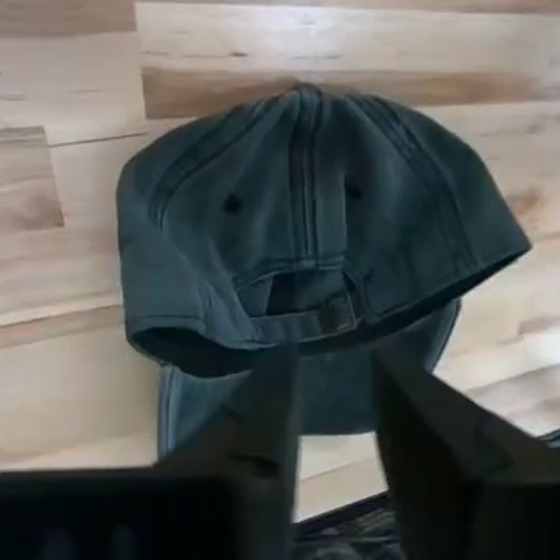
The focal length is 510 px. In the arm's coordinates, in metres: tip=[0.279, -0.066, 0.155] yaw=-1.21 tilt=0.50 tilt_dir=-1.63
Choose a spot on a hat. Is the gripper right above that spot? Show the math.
Hat: pixel (308, 234)
Going straight down, the gripper lands at: (186, 183)
Gap right in the image ≈ 0.060 m
Gap up in the image ≈ -0.039 m
Image right, in the arm's axes = (cos(yaw), sin(yaw)) = (cos(-1.21), sin(-1.21)) = (0.353, -0.936)
Image up, in the arm's axes = (-sin(yaw), cos(yaw)) = (0.936, 0.353)
Move = gap right * image right + gap up * image up = 0.060 * (0.353, -0.936) + (-0.039) * (0.936, 0.353) = (-0.015, -0.070) m
Target = tip + move = (0.279, -0.066) + (-0.015, -0.070) = (0.264, -0.136) m
Length of the move = sqrt((-0.015)^2 + (-0.070)^2) = 0.072 m
Lined up (within 0.02 m)? 0.072 >= 0.02, so no
